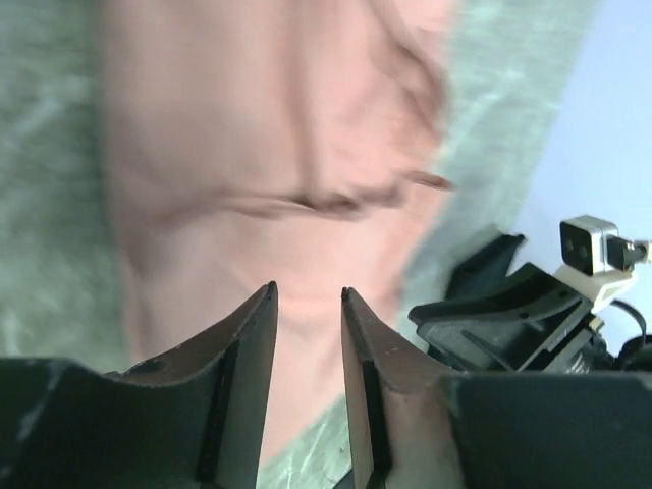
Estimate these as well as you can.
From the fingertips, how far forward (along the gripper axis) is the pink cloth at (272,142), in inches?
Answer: 2.9
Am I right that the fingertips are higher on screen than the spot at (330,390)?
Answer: yes
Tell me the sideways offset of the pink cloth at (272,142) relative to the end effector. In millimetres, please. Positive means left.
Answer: 19
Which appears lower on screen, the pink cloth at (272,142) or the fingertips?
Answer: the fingertips
